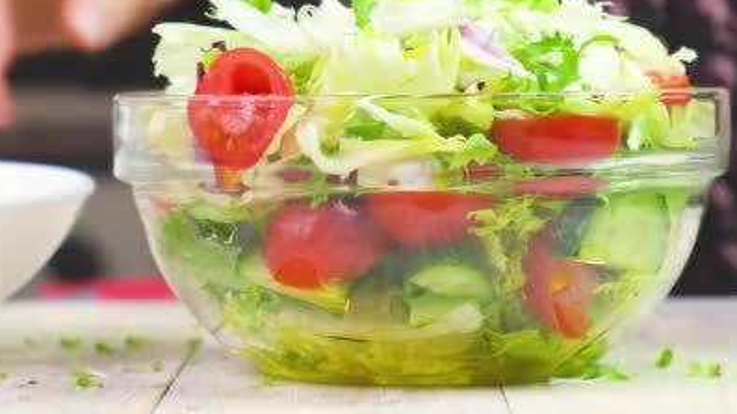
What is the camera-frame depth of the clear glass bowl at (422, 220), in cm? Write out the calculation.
Edge pixels: (114, 174), (723, 170)
True span across the view ~ 20.3 cm
Apparent span = sqrt((723 - 114)**2 + (174 - 170)**2) = 609 px
Focal length ~ 2580 px
Distance from the camera = focal length * true span / apparent span = 2580 * 20.3 / 609 = 86.0 cm
